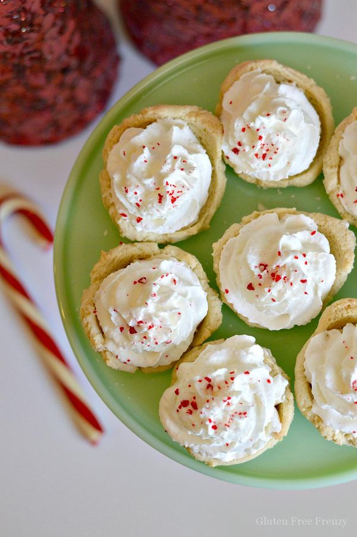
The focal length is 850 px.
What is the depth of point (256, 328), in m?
0.442
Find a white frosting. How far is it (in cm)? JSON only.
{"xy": [224, 400], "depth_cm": 40.6}
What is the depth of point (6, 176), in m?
0.566
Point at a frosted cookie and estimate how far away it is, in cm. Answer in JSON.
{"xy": [148, 306], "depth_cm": 41.5}
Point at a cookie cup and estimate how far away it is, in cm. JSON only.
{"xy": [121, 262], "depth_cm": 44.0}
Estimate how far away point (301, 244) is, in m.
0.421
